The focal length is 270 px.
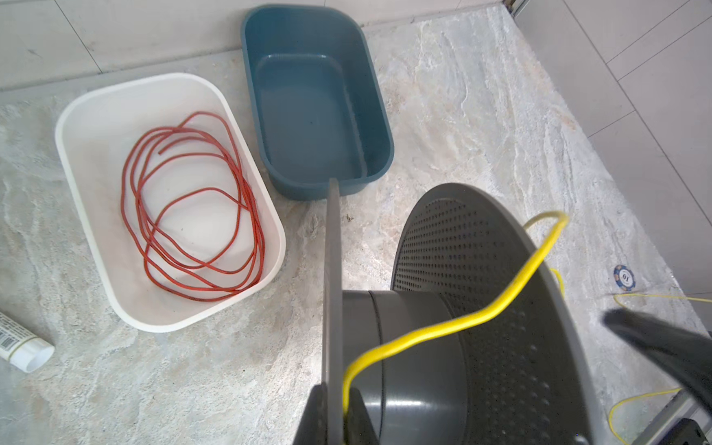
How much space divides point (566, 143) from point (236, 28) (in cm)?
59.9

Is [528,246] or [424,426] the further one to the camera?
[424,426]

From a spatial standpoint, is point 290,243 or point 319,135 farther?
point 319,135

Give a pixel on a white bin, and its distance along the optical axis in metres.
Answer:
(78, 108), 0.253 metres

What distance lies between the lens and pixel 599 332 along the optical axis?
1.473ft

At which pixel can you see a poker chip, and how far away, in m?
(624, 275), 0.502 m

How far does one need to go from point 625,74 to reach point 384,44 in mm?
447

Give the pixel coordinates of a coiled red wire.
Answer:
[188,218]

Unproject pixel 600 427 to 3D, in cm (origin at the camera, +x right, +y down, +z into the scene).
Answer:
(5.9, 4.7, 7.0)

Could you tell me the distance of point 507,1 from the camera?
0.660m

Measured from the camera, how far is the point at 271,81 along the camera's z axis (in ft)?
1.310

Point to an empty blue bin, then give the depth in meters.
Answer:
(378, 121), 0.371 meters

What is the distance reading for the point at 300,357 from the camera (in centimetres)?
30.3

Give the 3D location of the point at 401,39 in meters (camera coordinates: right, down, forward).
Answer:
(0.075, -0.300, 0.512)

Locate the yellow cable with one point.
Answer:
(459, 319)

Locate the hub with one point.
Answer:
(413, 362)

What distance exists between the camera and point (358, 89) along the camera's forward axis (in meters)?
0.411

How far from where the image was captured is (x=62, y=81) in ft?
1.082

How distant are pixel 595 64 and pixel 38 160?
905 mm

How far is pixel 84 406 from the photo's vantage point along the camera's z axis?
0.750 feet

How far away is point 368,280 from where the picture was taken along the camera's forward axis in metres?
0.358

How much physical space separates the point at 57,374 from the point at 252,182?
0.860 feet

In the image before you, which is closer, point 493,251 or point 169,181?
point 493,251
